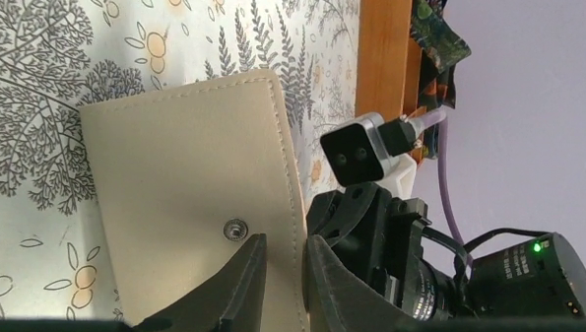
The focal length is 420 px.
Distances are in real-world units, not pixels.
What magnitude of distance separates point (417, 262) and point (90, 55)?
0.185 meters

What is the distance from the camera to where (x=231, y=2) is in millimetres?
221

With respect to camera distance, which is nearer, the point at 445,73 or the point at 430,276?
the point at 430,276

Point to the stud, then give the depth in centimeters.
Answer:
(234, 228), 14.7 centimeters

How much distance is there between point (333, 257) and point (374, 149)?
6.29 inches

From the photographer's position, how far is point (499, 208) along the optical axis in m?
0.656

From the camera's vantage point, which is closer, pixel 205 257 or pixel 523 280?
pixel 205 257

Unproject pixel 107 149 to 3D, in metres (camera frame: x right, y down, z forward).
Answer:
(-0.064, -0.006, 0.147)

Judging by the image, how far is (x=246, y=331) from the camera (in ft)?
0.307

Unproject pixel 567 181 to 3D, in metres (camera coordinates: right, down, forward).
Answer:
(0.405, 0.023, 0.620)

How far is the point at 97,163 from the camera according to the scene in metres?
0.149

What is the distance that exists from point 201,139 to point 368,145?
0.148m

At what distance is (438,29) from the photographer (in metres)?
0.413

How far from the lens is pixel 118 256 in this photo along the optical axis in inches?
6.17

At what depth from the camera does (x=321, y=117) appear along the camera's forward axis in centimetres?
35.9

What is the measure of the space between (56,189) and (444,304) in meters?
0.215

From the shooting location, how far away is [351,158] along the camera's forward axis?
0.281m
